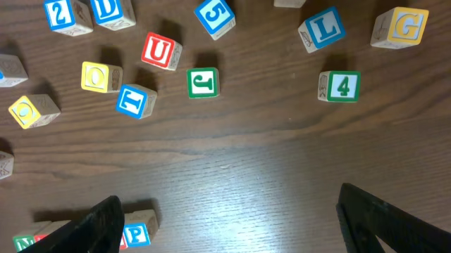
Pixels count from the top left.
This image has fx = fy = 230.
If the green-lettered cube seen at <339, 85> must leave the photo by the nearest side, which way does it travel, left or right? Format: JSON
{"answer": "right"}
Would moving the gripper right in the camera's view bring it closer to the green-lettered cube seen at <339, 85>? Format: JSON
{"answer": "yes"}
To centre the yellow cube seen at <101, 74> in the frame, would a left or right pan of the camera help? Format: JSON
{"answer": "left"}
